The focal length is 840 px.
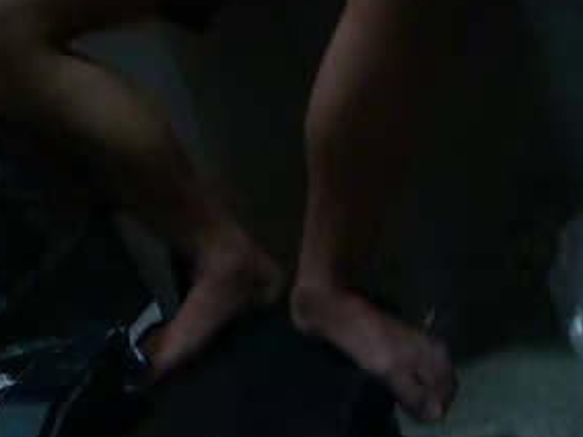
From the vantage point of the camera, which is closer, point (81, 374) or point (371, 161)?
point (81, 374)

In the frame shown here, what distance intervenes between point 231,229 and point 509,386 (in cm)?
35.9

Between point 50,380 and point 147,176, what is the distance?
0.83 meters

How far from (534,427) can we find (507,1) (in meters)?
0.47

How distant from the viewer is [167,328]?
38.78 inches

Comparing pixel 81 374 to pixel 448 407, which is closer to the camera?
pixel 81 374

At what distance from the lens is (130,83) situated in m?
0.92

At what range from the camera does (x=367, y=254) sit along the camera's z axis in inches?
33.46

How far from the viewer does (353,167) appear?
779 millimetres

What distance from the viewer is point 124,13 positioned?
92.9 cm

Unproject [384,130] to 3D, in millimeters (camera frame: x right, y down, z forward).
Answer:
(83, -79, 748)

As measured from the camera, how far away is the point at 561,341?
0.82 meters

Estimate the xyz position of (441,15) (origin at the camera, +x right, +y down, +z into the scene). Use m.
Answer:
(0.124, -0.167, 0.689)

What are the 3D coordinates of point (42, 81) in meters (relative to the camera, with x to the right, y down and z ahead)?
(-0.255, -0.141, 0.860)

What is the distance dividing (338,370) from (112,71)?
0.40 m

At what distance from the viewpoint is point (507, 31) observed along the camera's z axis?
95.4 centimetres

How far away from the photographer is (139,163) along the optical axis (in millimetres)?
906

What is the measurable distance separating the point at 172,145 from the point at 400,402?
0.37 metres

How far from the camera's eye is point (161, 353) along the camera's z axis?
96.8 cm

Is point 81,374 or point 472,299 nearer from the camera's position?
point 81,374

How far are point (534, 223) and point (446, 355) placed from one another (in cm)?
22.4
